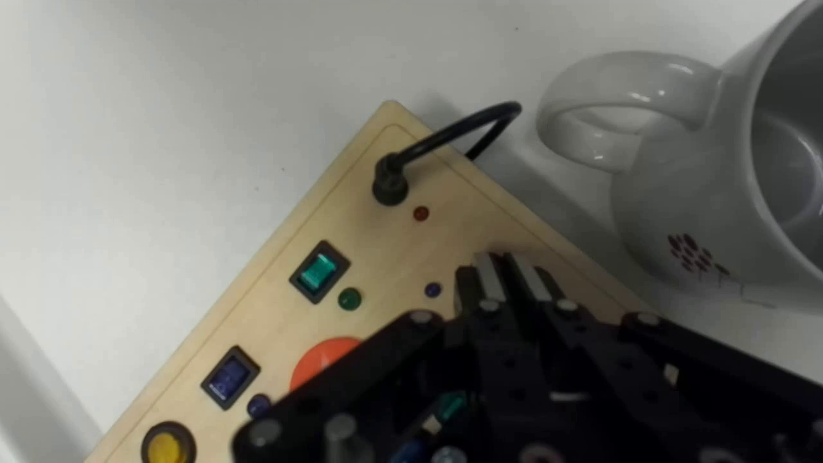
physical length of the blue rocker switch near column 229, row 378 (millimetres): 21
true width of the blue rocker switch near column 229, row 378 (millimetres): 14
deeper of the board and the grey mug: board
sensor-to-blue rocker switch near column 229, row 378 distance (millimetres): 178
